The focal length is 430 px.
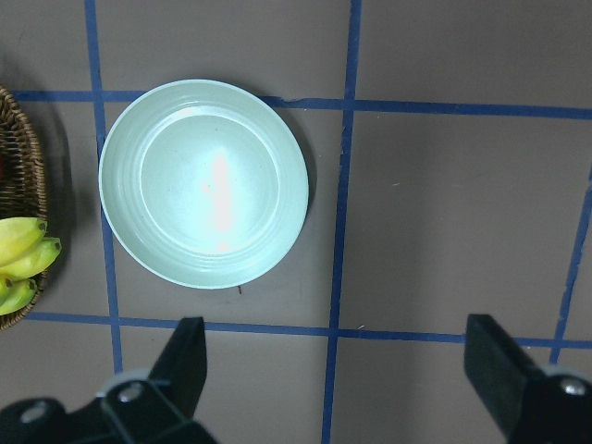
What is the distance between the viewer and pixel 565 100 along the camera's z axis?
0.397m

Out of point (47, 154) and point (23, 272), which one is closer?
point (23, 272)

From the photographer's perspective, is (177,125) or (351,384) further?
(351,384)

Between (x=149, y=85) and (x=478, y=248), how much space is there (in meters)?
0.358

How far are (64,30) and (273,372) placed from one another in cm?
40.1

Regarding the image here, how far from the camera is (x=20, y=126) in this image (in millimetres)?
387

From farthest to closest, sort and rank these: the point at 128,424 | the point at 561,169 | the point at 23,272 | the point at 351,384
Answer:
the point at 351,384 → the point at 561,169 → the point at 23,272 → the point at 128,424

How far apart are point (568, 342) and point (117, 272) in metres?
0.485

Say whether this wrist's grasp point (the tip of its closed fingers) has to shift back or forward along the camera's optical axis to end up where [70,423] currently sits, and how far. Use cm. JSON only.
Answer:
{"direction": "back", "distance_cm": 6.3}

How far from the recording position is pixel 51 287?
465 mm

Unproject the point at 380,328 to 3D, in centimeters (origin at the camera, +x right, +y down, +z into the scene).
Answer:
(8.3, 11.6, 46.3)

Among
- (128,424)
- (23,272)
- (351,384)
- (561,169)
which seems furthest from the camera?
(351,384)

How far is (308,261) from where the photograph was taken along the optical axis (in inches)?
17.58

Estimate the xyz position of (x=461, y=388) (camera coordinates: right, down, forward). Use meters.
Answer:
(0.175, 0.186, 0.480)

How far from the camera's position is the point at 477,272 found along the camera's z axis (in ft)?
1.452

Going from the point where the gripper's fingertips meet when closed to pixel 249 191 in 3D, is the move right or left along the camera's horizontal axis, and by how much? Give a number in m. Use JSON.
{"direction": "left", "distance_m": 0.064}

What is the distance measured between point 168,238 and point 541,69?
0.386 meters

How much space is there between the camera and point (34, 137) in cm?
38.7

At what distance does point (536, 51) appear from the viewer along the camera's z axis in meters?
0.387

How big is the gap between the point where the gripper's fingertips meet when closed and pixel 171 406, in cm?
7.3

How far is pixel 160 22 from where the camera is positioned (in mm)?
392

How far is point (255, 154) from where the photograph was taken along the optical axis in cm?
41.4

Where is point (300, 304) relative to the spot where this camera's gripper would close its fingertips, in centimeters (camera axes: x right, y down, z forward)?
(-1.5, 5.1, 30.0)

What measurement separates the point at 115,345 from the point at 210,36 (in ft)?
1.122

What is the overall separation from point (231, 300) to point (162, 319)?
0.265 ft

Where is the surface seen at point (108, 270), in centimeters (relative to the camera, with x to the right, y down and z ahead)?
(-20.6, 5.3, 45.7)

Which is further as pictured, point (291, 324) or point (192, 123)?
point (291, 324)
